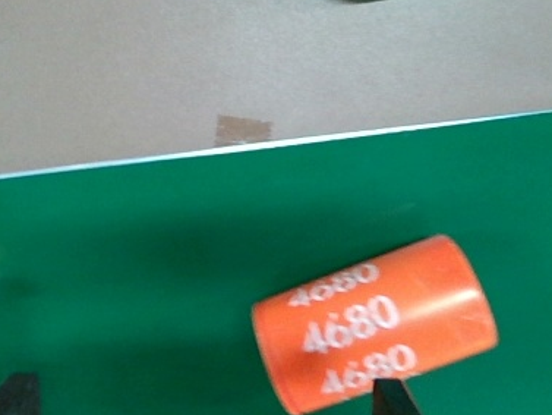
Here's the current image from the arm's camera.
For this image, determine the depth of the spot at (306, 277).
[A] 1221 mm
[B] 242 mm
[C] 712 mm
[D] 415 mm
B

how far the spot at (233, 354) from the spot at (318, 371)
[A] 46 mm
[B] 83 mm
A

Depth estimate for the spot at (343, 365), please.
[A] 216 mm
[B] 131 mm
A

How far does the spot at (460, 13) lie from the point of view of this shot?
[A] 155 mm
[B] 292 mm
B

